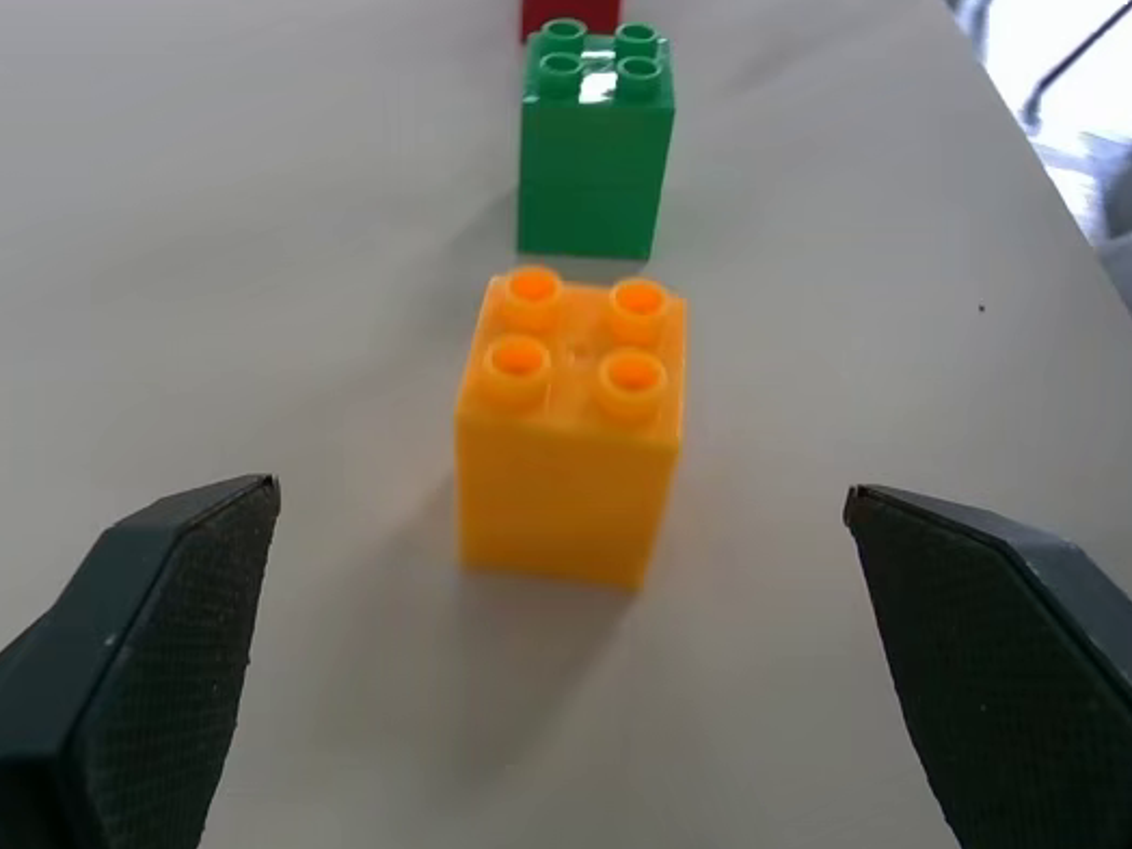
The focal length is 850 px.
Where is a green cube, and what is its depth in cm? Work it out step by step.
Pixel: (599, 91)
Endpoints: (590, 253), (601, 37)
Span in pixels = √((601 - 590)² + (253 - 37)²) = 216 px
Physical span ≈ 5.5 cm
Distance = focal length × physical span / span in pixels = 850 × 5.5 / 216 = 21.6 cm
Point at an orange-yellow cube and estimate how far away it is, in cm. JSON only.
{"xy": [571, 398], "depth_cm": 13.9}
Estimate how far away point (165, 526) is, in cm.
7.7
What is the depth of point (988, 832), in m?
0.073
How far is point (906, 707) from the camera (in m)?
0.089
